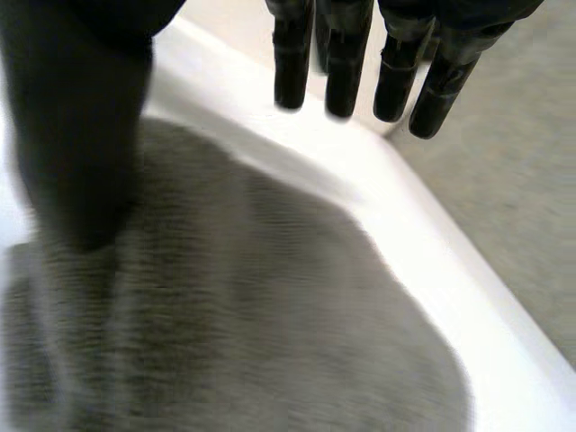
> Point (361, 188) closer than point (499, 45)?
yes
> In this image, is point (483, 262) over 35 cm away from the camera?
yes
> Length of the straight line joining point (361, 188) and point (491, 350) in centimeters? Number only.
30.1
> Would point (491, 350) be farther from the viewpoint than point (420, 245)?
no
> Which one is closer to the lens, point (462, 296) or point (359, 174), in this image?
point (462, 296)
